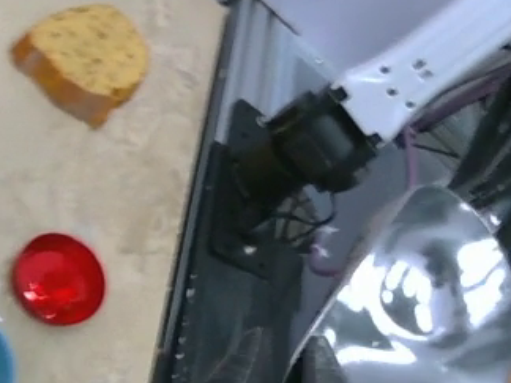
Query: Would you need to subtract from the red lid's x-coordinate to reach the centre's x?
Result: no
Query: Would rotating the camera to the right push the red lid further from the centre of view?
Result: yes
